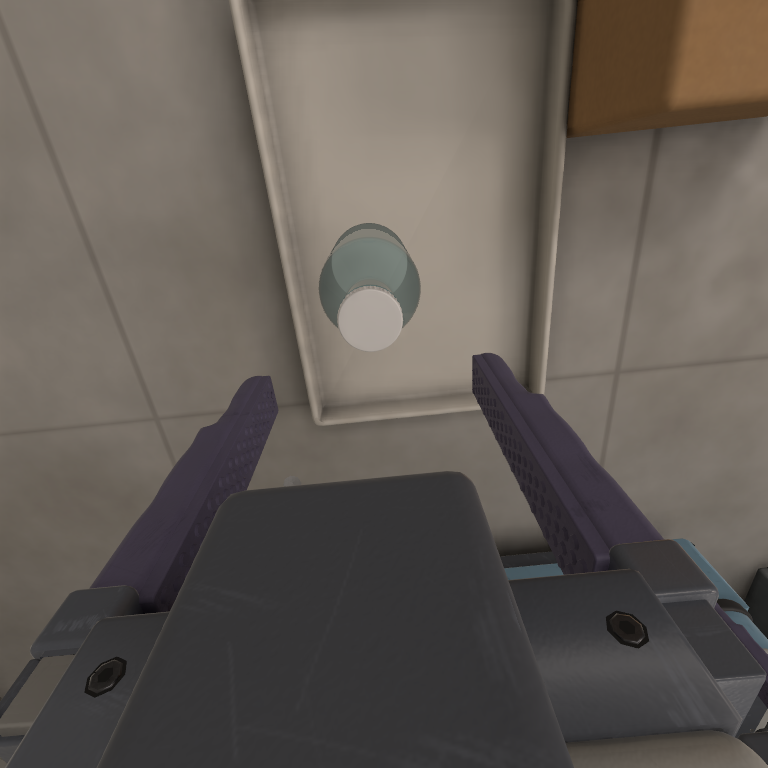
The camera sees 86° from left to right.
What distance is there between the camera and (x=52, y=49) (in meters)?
0.369

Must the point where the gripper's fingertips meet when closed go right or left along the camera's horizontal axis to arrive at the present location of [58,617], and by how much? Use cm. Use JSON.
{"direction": "left", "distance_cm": 5.1}

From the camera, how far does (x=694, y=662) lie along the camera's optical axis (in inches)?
1.89

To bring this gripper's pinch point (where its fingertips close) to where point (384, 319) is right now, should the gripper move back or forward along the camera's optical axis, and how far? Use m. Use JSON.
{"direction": "forward", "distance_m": 0.067}

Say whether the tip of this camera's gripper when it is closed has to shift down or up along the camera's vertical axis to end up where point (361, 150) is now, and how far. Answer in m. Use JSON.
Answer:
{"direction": "up", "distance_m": 0.230}

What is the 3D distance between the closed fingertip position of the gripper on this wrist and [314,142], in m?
0.336

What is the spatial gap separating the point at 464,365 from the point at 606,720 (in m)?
0.475

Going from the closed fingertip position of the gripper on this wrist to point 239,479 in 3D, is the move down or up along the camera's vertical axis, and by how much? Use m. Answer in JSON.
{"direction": "down", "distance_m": 0.029}

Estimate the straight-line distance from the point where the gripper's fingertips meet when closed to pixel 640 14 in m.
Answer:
0.305

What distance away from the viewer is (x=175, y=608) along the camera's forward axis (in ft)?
0.121

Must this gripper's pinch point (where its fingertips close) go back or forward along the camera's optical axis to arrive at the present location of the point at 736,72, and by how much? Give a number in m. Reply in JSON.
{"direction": "forward", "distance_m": 0.075}

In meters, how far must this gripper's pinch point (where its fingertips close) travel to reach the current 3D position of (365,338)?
0.076

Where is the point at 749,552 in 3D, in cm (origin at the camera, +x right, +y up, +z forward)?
(61.0, -28.1, 68.5)

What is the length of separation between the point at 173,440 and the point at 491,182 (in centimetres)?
50.2

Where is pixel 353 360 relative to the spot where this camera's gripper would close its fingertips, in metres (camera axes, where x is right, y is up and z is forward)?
(-0.033, 0.028, 0.333)

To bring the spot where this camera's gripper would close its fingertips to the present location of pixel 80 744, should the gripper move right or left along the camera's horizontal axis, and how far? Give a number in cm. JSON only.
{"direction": "left", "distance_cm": 3.0}

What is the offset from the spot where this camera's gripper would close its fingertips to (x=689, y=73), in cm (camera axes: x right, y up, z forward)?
(18.5, 18.4, 7.4)

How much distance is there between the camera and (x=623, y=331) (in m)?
0.505

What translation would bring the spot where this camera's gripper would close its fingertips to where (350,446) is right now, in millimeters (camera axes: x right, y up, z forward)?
(-42, -86, 397)

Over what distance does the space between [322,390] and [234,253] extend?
0.613 ft
